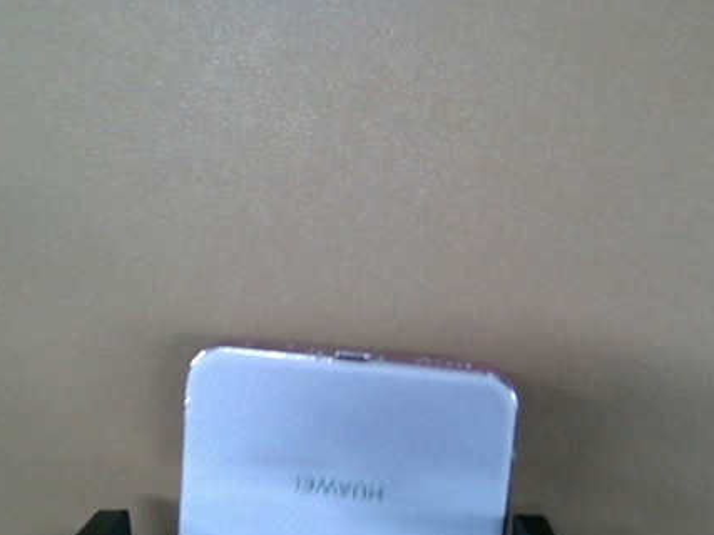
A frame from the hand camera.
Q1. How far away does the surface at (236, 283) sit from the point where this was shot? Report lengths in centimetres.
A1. 16

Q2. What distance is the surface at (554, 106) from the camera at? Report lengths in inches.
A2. 6

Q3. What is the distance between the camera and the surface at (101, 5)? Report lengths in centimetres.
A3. 16

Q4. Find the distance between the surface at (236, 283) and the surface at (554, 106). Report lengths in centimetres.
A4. 9

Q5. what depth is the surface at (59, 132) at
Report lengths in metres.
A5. 0.16

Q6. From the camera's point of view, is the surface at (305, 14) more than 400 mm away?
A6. no

